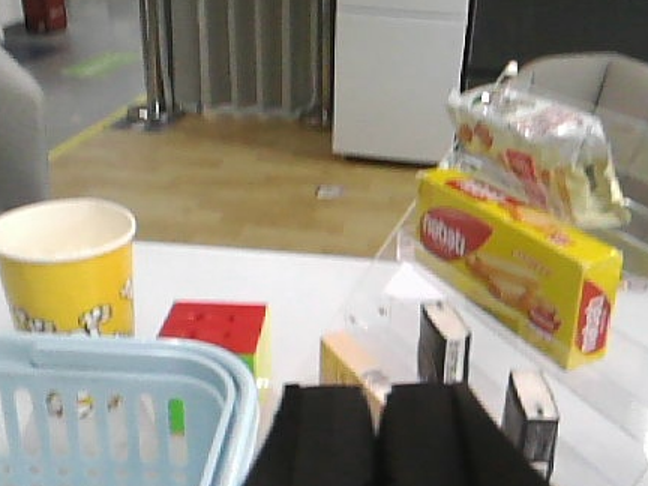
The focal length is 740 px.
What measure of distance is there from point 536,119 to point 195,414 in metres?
0.320

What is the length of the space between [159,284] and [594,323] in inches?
22.10

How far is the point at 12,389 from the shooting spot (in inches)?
18.57

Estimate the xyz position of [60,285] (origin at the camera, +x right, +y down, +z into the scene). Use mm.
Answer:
(-211, 34, 610)

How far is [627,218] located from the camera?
20.93 inches

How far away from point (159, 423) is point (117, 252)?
19.4 centimetres

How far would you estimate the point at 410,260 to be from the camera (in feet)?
2.186

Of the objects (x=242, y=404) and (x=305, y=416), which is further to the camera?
(x=242, y=404)

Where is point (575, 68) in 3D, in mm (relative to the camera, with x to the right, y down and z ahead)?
(544, -378, 1578)

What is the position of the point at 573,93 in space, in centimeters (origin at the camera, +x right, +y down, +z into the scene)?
(54.5, -32.6, 159.1)

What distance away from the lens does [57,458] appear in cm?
49.1

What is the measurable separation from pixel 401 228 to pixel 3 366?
34.1cm

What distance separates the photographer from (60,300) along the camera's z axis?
24.30 inches

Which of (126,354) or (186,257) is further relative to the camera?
(186,257)

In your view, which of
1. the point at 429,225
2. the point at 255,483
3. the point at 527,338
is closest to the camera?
the point at 255,483

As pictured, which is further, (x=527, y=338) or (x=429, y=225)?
(x=429, y=225)

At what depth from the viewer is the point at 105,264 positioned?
619mm

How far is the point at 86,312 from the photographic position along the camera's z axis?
631mm

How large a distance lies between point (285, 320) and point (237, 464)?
0.464 meters

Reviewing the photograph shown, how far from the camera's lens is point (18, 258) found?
0.595m

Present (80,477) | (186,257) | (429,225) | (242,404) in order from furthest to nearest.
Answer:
(186,257), (429,225), (80,477), (242,404)

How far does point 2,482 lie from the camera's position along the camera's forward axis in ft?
1.642
